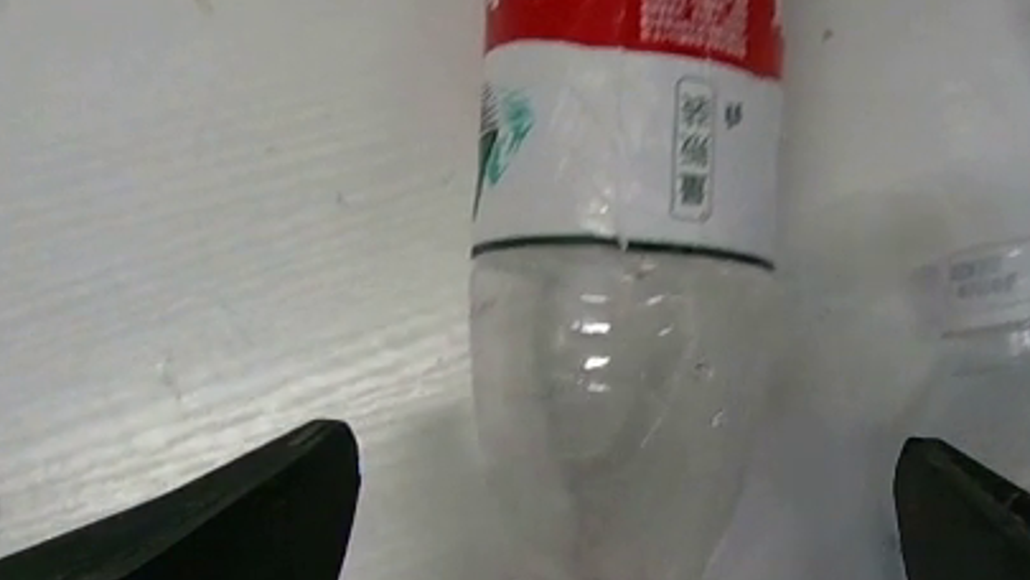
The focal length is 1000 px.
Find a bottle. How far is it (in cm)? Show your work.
Position in the image: (624, 296)
Opposite edges: (475, 242), (775, 250)
Span in the image = √((775 − 475)² + (250 − 242)²) = 300 px
Actual span ≈ 5.8 cm
Distance from the camera = focal length × actual span ÷ span in the image = 1000 × 5.8 ÷ 300 = 19.3 cm
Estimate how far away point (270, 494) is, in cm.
12.1
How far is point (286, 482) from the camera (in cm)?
12.6
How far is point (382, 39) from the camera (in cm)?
23.6
